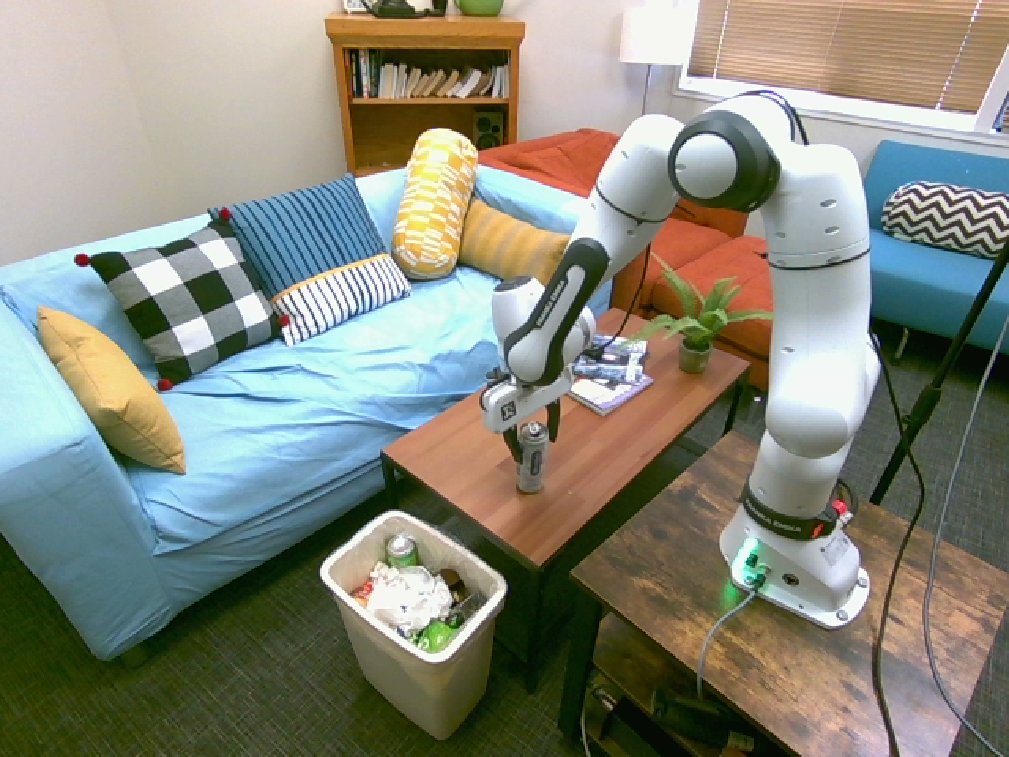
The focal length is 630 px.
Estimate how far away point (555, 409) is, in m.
1.200
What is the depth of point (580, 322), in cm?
99.7
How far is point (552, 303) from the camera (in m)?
0.892
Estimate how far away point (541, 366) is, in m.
0.938
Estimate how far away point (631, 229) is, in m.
0.833
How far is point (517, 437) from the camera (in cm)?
115.6
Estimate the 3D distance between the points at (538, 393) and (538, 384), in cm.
18.5
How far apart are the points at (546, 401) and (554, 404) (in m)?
0.033
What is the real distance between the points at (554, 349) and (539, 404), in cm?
25.1
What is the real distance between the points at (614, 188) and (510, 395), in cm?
41.7
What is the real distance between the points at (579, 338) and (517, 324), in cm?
11.1
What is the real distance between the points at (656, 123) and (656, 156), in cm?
4.1
